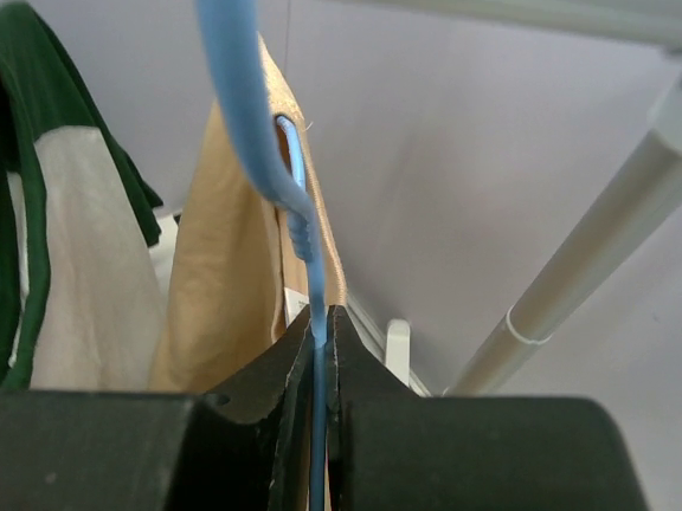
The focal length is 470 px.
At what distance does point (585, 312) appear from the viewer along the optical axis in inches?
14.60

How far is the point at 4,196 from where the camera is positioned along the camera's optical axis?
0.681ft

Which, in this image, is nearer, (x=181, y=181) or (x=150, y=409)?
(x=150, y=409)

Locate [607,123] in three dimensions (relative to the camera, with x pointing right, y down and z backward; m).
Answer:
(0.177, -0.087, -0.305)

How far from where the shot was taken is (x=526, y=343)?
0.686 ft

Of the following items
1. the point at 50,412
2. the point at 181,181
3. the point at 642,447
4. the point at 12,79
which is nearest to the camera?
the point at 50,412

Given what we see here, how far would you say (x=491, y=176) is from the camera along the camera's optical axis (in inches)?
15.87

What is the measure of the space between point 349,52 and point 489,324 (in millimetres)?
324

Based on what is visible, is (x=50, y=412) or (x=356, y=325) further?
(x=356, y=325)

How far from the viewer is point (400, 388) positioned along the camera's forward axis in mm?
84

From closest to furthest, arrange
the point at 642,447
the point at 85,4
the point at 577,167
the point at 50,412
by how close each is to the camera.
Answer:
the point at 50,412, the point at 577,167, the point at 642,447, the point at 85,4

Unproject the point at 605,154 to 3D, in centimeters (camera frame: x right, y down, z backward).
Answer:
(18.0, -6.9, -31.3)

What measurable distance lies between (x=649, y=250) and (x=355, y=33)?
13.52 inches

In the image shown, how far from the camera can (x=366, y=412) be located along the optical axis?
34 mm

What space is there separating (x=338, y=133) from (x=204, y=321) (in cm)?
42.0

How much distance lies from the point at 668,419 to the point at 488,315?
172 millimetres

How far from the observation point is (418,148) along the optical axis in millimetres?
469

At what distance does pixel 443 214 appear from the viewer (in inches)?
18.66

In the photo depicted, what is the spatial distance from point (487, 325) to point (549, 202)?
16.2cm

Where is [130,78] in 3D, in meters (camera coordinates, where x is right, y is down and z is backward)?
(-0.235, -0.198, -0.519)

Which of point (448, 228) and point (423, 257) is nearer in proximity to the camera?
point (448, 228)

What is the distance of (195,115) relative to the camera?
60.5 centimetres

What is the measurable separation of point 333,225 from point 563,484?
642mm
